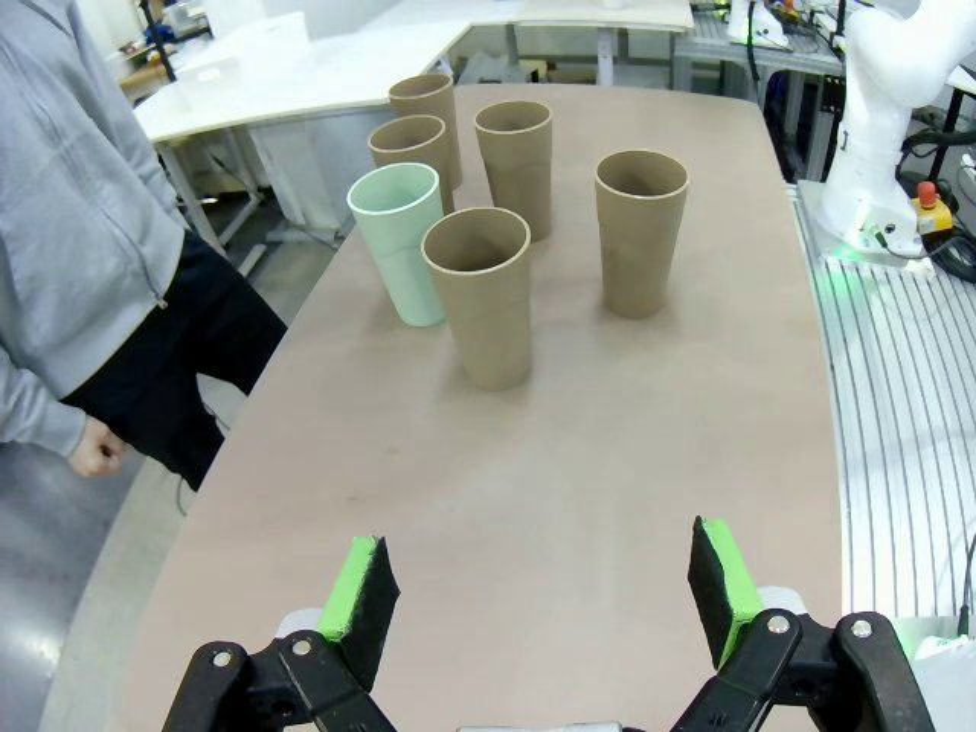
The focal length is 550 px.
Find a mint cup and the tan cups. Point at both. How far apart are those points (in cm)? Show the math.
Mint cup: pixel (400, 243), depth ≈ 50.0 cm
Tan cups: pixel (481, 295), depth ≈ 42.3 cm
Offset across the image ≈ 9.8 cm
Depth offset = 50.0 − 42.3 = 7.7 cm
Straight-line distance = √(offset across the image² + depth offset²) = √(9.8² + 7.7²) = 12.5 cm
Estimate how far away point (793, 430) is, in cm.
46.2
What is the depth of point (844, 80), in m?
1.494
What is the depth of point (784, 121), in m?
2.214
